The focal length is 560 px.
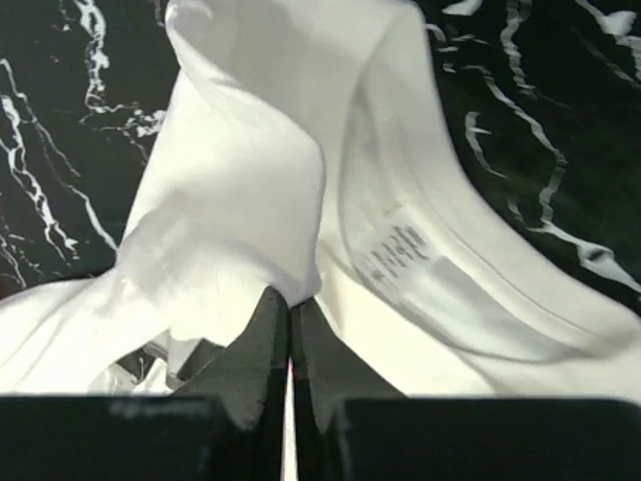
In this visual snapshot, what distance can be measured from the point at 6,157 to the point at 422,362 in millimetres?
311

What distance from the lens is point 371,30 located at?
0.714 ft

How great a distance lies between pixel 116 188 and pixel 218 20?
0.498 feet

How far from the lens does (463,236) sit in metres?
0.229

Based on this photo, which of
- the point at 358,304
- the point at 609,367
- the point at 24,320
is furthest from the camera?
the point at 24,320

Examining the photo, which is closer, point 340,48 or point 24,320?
point 340,48

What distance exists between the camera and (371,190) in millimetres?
239

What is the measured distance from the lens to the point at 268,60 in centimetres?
22.4

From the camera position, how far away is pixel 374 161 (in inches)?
9.21

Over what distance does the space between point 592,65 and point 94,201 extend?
0.924ft

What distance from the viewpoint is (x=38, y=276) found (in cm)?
40.1

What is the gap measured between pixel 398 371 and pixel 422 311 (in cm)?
3.4

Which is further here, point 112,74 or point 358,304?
point 112,74

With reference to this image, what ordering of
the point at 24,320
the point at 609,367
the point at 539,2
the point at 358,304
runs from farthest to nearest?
the point at 24,320
the point at 358,304
the point at 609,367
the point at 539,2

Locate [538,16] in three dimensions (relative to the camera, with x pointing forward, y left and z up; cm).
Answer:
(19.4, -7.6, 7.8)

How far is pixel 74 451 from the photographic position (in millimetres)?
32

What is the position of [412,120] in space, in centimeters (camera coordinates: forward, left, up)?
(22.4, -3.7, 4.8)

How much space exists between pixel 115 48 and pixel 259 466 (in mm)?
293

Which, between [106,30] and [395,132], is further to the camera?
[106,30]

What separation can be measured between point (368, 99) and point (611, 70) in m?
0.088

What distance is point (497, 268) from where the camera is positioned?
0.227 metres

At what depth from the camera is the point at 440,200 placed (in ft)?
0.751

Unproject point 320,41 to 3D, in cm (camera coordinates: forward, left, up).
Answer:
(22.3, 0.0, 8.1)
